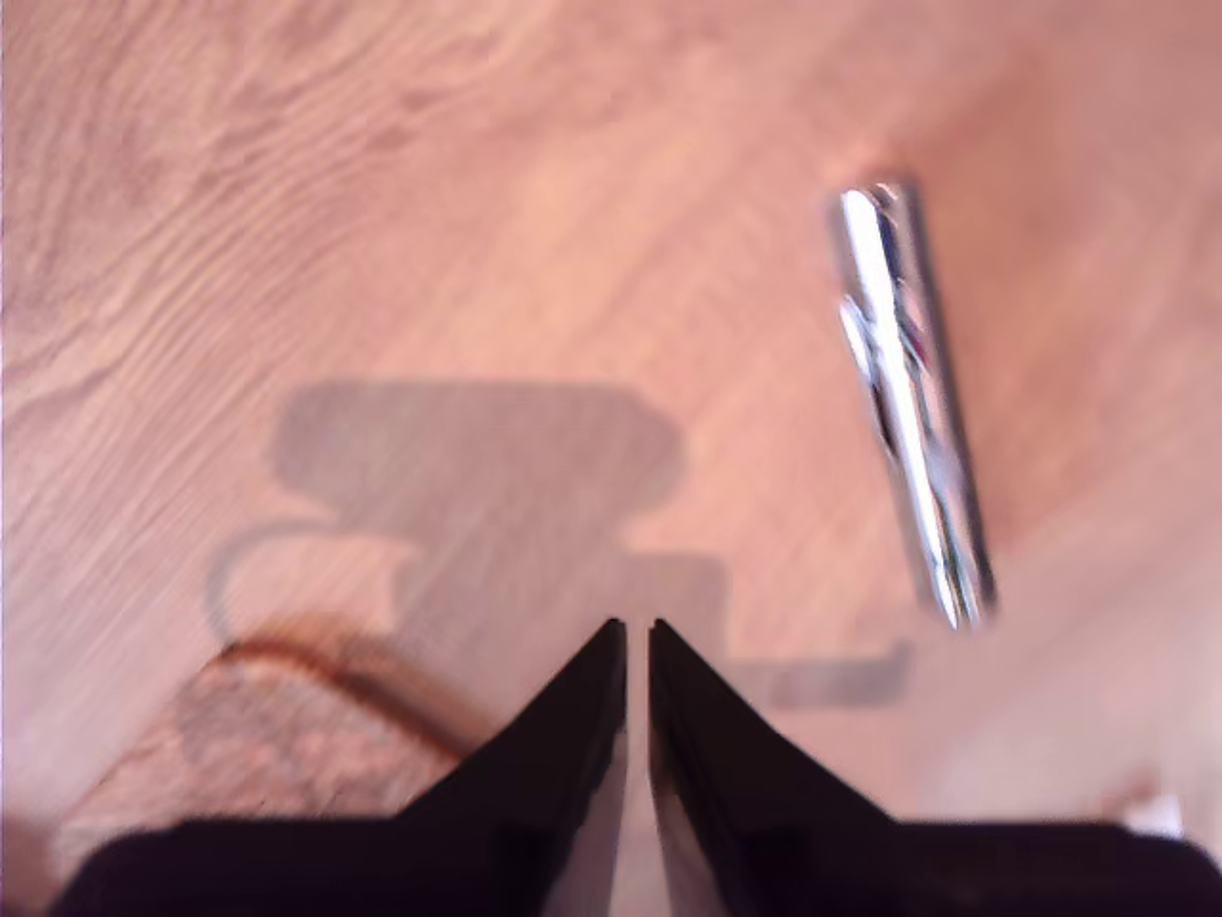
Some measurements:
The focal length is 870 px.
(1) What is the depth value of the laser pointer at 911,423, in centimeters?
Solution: 21.0
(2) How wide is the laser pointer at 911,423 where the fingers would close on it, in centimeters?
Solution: 2.2
